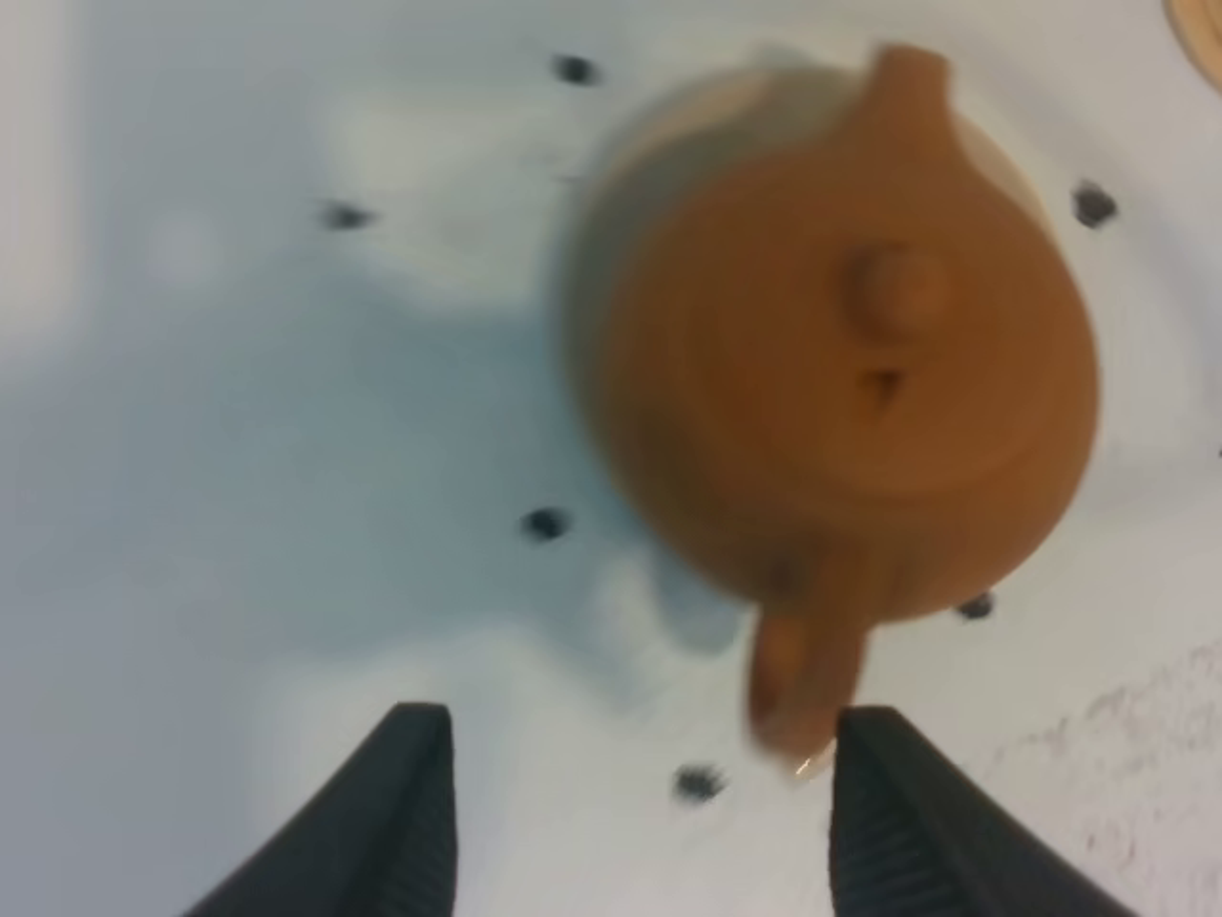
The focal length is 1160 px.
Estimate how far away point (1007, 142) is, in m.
0.249
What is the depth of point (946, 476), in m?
0.173
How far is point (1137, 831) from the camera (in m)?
0.243
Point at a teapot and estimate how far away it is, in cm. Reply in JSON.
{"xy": [850, 373], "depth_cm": 17.2}
